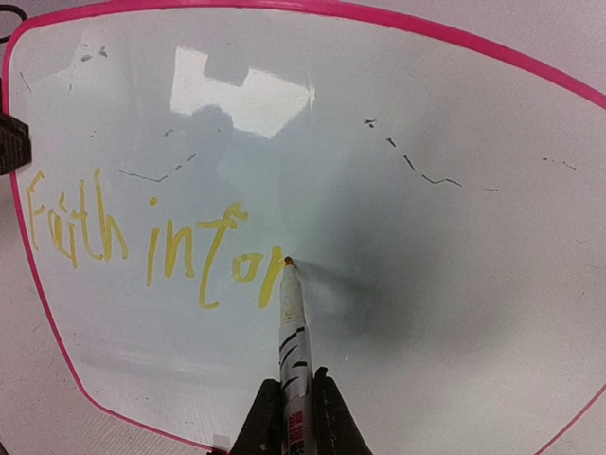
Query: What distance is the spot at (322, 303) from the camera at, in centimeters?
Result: ~14.2 centimeters
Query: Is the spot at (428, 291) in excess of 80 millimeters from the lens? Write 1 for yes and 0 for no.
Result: 1
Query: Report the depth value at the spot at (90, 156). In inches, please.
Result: ~4.9 inches
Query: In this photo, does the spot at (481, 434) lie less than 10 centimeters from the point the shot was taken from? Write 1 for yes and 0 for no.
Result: 0
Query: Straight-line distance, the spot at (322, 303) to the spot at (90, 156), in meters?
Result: ~0.123 meters
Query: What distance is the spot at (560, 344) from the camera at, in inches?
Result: ~5.5 inches
